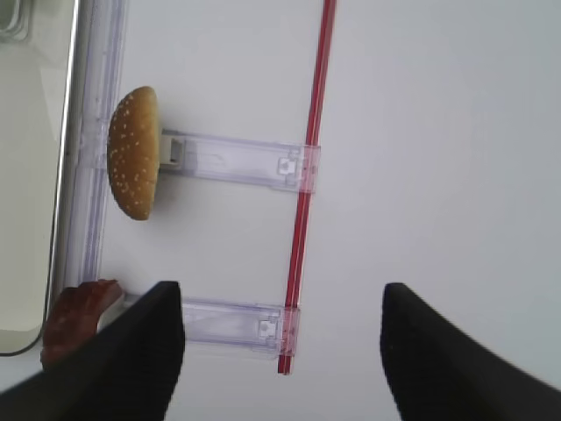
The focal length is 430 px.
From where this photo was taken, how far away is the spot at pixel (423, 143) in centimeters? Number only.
35.2
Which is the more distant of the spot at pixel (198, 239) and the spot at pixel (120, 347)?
spot at pixel (198, 239)
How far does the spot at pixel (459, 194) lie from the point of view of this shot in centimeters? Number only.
35.6
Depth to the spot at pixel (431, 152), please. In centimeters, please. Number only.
35.3
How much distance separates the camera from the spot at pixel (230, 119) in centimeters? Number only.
34.2
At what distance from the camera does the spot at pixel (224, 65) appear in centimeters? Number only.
33.9
